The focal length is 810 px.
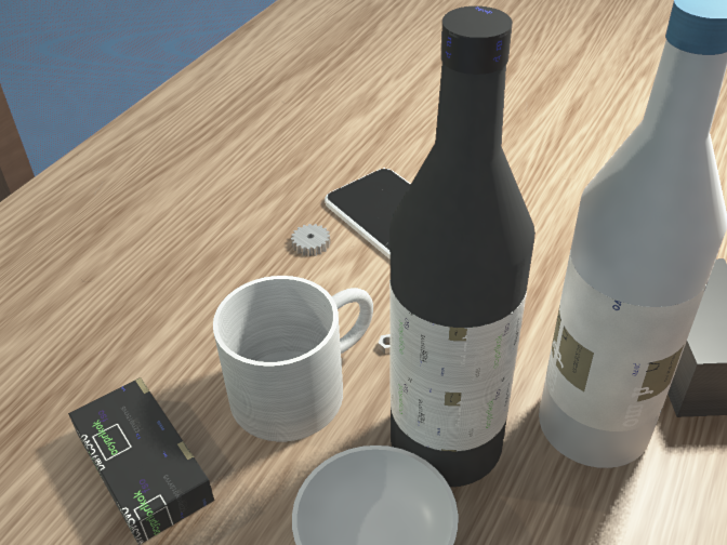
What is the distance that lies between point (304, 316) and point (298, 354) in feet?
0.14

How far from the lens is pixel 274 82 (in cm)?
90.9

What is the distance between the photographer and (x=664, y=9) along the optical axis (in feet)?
3.35

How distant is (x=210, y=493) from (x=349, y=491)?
0.09m

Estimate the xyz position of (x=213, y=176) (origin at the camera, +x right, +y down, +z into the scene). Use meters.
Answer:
(-0.144, -0.092, 0.781)

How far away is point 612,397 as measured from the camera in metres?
0.48

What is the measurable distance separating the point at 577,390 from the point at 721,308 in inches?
5.48

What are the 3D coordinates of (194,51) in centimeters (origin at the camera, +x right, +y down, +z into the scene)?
(-53.2, -69.5, 255.8)

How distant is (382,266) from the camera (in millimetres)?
681

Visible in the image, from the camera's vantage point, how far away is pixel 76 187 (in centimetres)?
77.3

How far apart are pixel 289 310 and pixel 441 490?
168mm

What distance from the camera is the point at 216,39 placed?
2613mm

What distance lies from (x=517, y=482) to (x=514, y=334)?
13.0cm

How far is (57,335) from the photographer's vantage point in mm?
632

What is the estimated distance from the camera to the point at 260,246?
2.311ft

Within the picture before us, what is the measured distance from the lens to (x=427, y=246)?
1.309 feet

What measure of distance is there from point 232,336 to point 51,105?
2018 mm

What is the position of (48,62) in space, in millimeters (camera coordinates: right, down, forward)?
(-978, -652, 2529)
